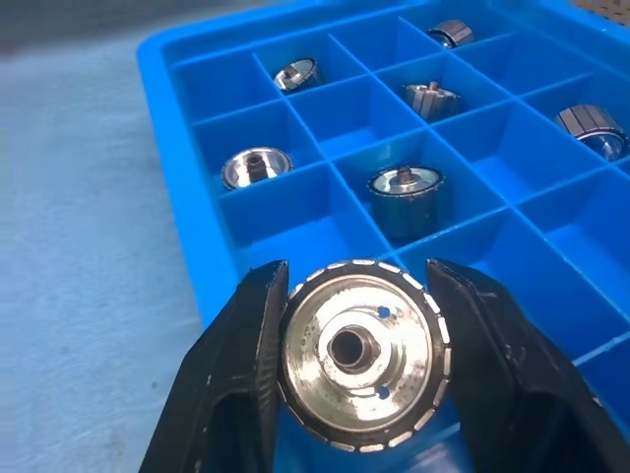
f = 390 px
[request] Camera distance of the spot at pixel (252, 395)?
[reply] 6.2 cm
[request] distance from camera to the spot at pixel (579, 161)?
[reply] 17.4 cm
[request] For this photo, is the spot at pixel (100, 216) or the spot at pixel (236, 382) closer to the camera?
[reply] The spot at pixel (236, 382)
